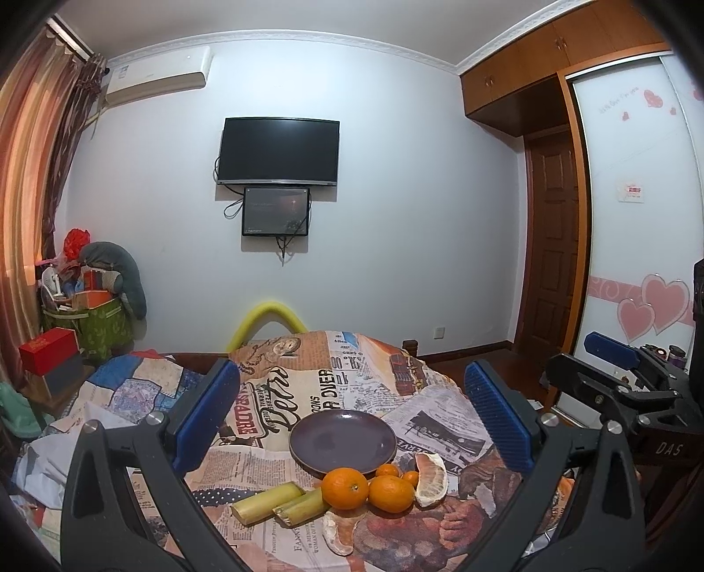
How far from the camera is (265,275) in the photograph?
161.7 cm

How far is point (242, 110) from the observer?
138.8 cm

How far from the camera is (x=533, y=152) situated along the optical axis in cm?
183.0

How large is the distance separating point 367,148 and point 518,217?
152.8cm

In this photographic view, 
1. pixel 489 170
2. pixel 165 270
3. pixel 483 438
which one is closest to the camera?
pixel 483 438

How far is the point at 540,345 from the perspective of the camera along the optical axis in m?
1.879

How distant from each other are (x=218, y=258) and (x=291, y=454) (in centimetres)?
140.6

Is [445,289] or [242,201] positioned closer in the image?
[242,201]

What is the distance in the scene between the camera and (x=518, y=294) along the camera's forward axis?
7.112 feet

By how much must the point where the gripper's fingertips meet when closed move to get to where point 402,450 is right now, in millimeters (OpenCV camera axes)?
(91, 270, 293)

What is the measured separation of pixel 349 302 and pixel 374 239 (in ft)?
1.482

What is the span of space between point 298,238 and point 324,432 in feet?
4.358

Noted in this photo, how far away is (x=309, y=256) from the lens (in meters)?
1.672

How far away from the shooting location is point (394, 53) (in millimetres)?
1550

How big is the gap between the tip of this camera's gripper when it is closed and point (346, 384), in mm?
617

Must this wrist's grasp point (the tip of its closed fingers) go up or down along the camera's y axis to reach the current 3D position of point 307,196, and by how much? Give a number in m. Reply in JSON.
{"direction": "up", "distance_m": 0.556}

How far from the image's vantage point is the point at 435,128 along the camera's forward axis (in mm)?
1757

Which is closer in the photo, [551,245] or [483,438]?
[483,438]

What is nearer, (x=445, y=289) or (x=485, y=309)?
(x=445, y=289)

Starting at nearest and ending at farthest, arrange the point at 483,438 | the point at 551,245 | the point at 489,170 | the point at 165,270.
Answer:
the point at 483,438 → the point at 165,270 → the point at 551,245 → the point at 489,170

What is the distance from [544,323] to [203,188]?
2.740 metres

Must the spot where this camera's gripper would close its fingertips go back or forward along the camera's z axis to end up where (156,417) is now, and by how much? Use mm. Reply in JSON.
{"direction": "back", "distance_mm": 69}

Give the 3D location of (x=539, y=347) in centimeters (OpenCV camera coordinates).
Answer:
(161.0, 55.1, 189.4)

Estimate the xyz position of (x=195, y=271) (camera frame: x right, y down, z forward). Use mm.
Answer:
(-982, -80, 1485)

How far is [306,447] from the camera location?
1.383 ft

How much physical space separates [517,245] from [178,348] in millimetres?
2883

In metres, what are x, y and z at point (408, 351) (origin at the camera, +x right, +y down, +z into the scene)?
(0.255, 0.307, 1.193)
